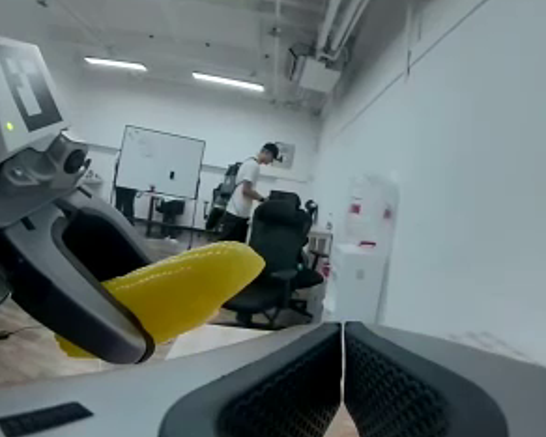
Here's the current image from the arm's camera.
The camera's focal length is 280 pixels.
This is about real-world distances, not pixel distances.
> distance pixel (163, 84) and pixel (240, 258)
6.42 m
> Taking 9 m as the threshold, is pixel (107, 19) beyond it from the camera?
No
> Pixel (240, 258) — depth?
0.18 m
